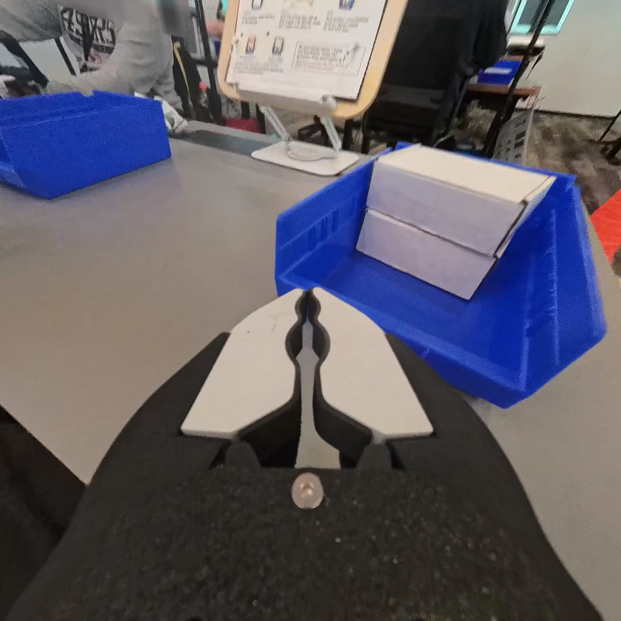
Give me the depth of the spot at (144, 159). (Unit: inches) 21.2 inches
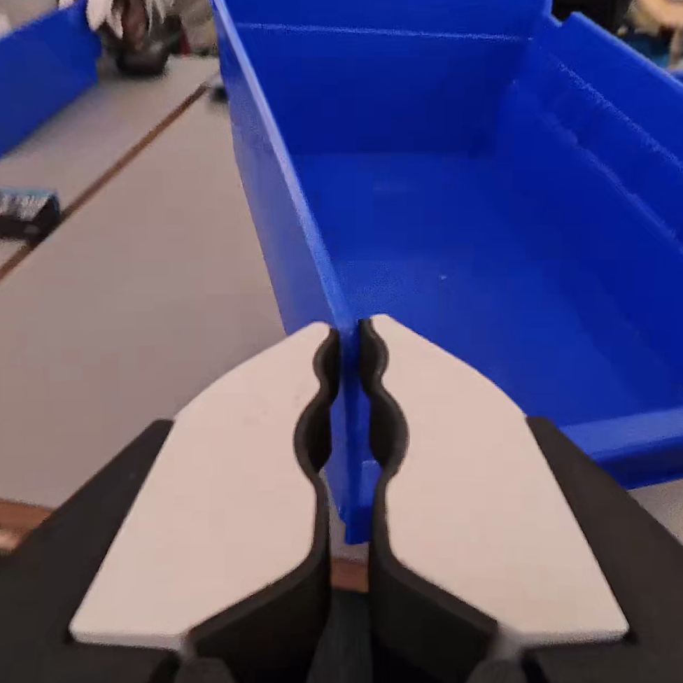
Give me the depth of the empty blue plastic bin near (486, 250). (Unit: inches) 13.0 inches
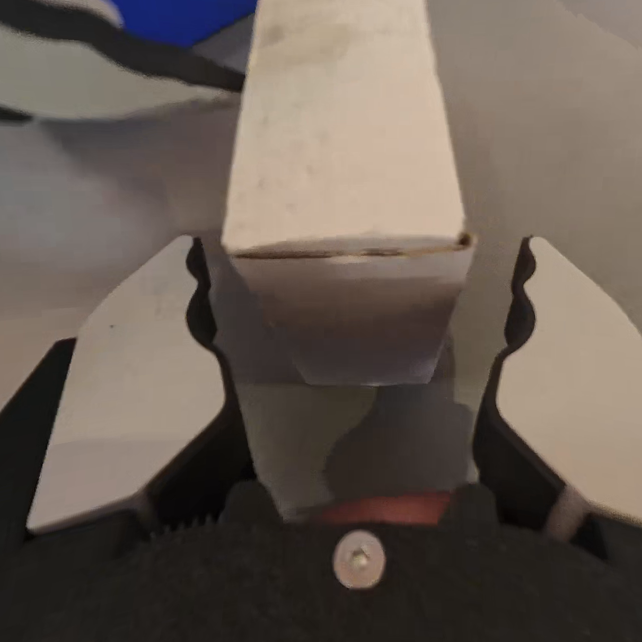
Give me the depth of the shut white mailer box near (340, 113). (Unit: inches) 3.9 inches
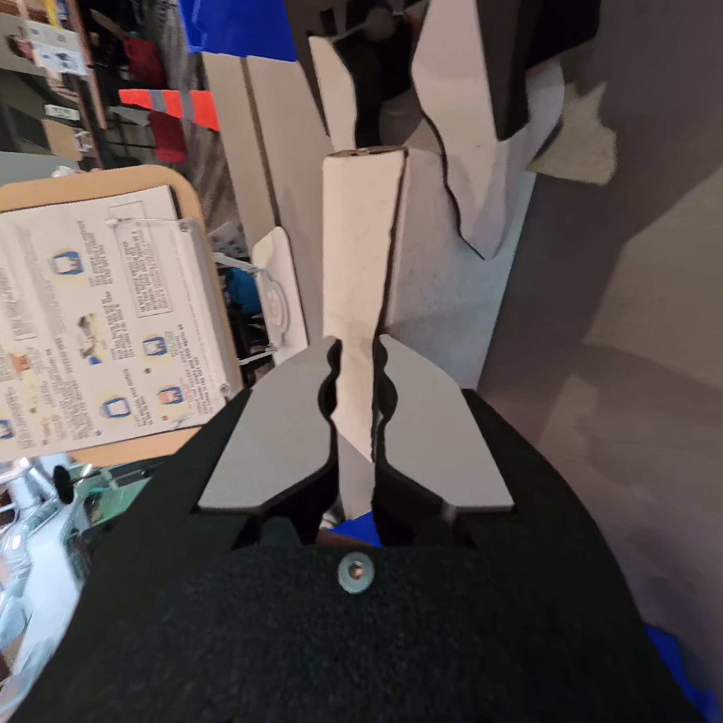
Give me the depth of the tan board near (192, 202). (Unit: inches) 13.9 inches
